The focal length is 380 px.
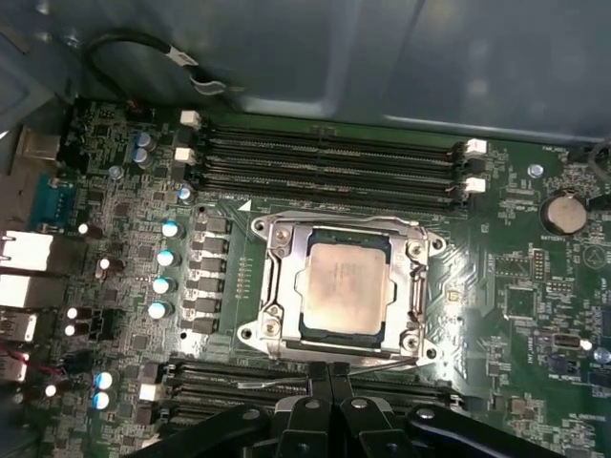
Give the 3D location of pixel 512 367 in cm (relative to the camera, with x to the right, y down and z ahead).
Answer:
(10.6, 6.8, 19.0)

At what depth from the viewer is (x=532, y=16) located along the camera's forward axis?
12.5cm

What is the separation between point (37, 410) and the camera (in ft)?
0.61

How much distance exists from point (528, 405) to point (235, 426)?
16.1 cm

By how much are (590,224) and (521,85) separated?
0.304ft

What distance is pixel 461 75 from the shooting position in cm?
16.1

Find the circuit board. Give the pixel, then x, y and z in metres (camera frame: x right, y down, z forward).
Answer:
(516,285), at (0.112, 0.027, 0.196)

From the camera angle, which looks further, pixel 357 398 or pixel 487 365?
pixel 487 365

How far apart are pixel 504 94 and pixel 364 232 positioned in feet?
0.30

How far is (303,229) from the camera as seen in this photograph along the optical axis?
194 mm

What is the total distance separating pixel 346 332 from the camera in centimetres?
18.6

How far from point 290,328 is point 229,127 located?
0.11 m

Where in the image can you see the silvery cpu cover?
(284, 285)

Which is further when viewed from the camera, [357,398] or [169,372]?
[169,372]

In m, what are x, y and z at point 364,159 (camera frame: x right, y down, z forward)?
(0.033, -0.040, 0.204)

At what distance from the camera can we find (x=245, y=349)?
191 mm

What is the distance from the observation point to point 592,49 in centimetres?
13.6

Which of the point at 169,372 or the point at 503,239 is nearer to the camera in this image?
the point at 169,372

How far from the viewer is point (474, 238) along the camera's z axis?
0.20 m
